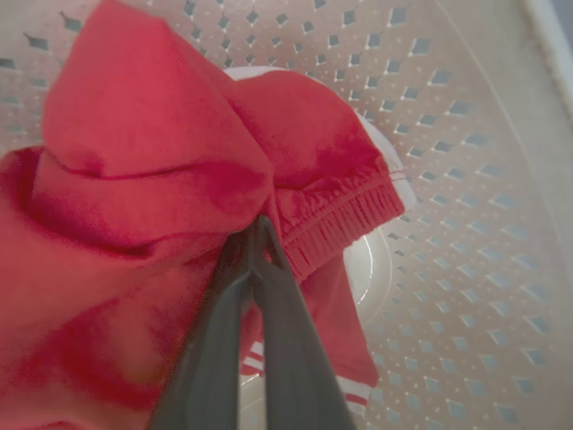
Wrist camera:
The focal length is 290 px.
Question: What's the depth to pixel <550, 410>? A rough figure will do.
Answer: It's about 12 cm away.

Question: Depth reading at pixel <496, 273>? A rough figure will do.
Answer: I'd say 15 cm.

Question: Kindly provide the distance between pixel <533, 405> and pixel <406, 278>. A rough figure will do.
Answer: Looks like 9 cm.

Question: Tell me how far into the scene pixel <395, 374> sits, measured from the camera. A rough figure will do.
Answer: That's 17 cm.

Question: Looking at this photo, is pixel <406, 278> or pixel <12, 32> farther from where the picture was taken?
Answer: Pixel <406, 278> is farther.

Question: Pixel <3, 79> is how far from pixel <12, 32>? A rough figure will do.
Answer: Close to 2 cm.

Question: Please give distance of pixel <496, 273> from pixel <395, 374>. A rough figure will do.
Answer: Close to 8 cm.

